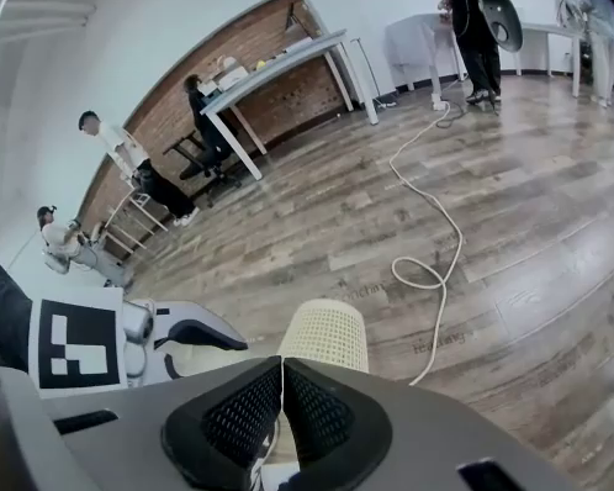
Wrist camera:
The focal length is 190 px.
Input: Okay, the spot at pixel (x=255, y=93) versus the spot at pixel (x=382, y=325): which one's closer to the camera?
Output: The spot at pixel (x=382, y=325).
Input: Determine whether the spot at pixel (x=412, y=322) is located at a distance greater than 30 centimeters from the camera. True or false?
Output: True.
Input: is the spot at pixel (x=261, y=152) more distant from the lens than the spot at pixel (x=241, y=274)
True or false?
Output: True.
Input: If I'm looking through this camera, how far away is the spot at pixel (x=194, y=289)?
Output: Roughly 102.7 centimeters.
Input: Give me the depth of the spot at pixel (x=366, y=137).
Output: Roughly 128.6 centimeters.
Input: Measure how far the spot at pixel (x=382, y=325) and the spot at pixel (x=194, y=289) are from each other.
Output: Roughly 107.7 centimeters.
Input: How far does the spot at pixel (x=255, y=93) sit from the spot at pixel (x=366, y=137)?
Output: Roughly 128.9 centimeters.
